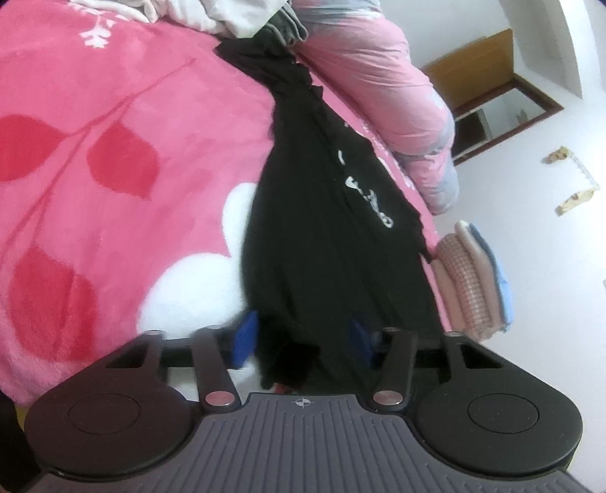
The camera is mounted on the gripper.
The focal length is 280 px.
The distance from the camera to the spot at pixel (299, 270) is 20.2 cm.
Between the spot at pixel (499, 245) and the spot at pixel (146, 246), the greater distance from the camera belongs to the spot at pixel (499, 245).
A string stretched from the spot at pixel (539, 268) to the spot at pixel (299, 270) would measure 172.1 cm.
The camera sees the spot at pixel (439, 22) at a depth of 171.9 cm.
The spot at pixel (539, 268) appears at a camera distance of 124.3 cm.
